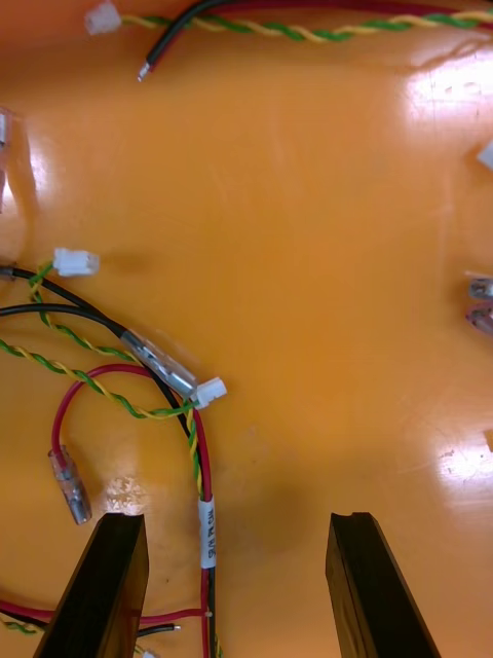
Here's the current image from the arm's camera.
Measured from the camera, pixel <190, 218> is 9.5 cm away.
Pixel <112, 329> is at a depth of 10.0 cm.
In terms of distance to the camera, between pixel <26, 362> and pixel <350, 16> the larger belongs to pixel <26, 362>.
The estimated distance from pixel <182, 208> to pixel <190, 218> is 0.3 cm.
